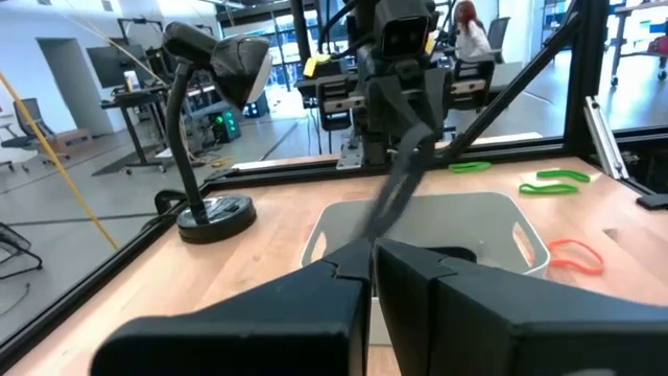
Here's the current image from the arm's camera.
Q1. Is the spot at pixel (93, 17) nearer than 2 m to the camera or not? True or false?
A1. False

Q2. Is the spot at pixel (86, 118) nearer than 8 m to the camera or not? True or false?
A2. True

Q3. Is the spot at pixel (119, 170) nearer than 6 m to the camera or not? True or false?
A3. True

Q4. Is the spot at pixel (94, 261) nearer than 1 m to the camera or not? True or false?
A4. False

Q5. Is the spot at pixel (149, 75) nearer than 2 m to the camera or not? True or false?
A5. False

Q6. Is the spot at pixel (387, 103) nearer than 0.2 m to the camera or not? True or false?
A6. False

Q7. Quick one: depth of the spot at pixel (386, 29)?
A7. Depth: 0.32 m.

